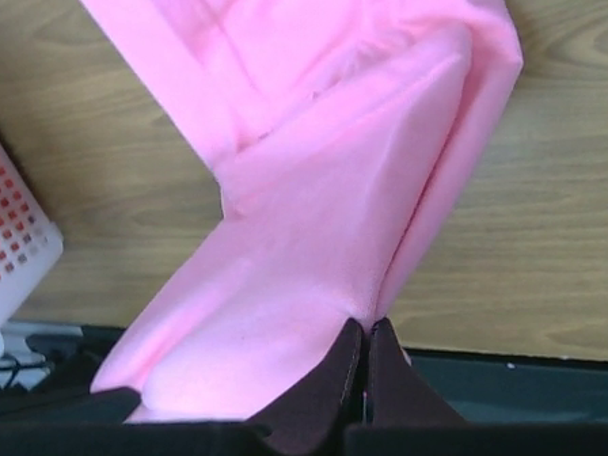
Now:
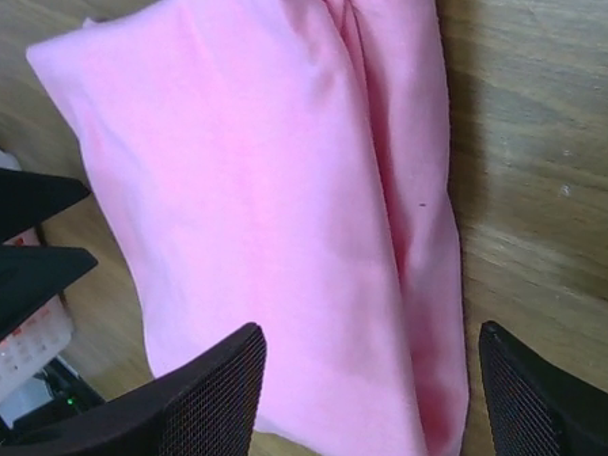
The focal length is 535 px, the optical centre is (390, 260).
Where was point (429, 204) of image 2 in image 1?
out of view
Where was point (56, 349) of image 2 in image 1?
[51, 260]
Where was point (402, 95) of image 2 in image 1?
out of view
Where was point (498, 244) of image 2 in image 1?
out of view
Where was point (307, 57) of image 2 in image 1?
out of view
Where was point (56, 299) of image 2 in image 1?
[33, 202]
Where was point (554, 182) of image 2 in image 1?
out of view
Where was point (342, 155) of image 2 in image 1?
out of view
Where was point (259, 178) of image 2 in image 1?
out of view
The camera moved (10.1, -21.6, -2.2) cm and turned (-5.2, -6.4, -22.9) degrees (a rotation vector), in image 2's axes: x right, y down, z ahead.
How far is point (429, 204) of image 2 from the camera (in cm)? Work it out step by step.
In image 1: out of view, so can't triangulate
Estimated depth ≈ 16.2 cm
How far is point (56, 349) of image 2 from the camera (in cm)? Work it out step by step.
In image 1: (51, 260)
Lens distortion: small
Corrected for the turn = (51, 260) rotated by (5.2, 6.4, 22.9) degrees = (158, 99)
Parallax in y = 99 − 349 = -250 px
Pixels from centre = 99 − 260 = -161 px
Depth = (focal length × move down − pixels from centre × move ahead) ÷ parallax = (535 × (-21.6) − (-161) × (-2.2)) ÷ (-250) = (-11556 − 354.2) ÷ (-250) = -11910.2 ÷ (-250) = 47.6 cm
